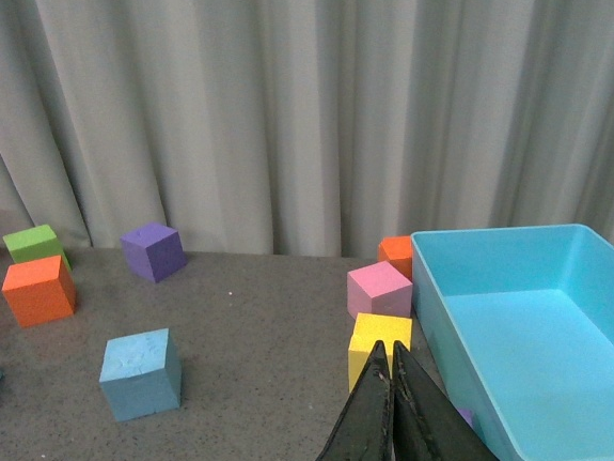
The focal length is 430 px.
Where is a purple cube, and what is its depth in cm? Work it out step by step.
Pixel: (153, 248)
Opposite edges: (143, 225), (165, 276)
Span in the image = √((165 − 143)² + (276 − 225)²) = 56 px
Actual span ≈ 8.4 cm
Distance = focal length × actual span ÷ span in the image = 430 × 8.4 ÷ 56 = 64.5 cm
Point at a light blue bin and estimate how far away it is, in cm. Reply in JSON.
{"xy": [553, 336], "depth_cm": 51.1}
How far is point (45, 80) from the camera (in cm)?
59.3
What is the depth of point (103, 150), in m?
0.60
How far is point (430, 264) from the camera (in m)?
0.56
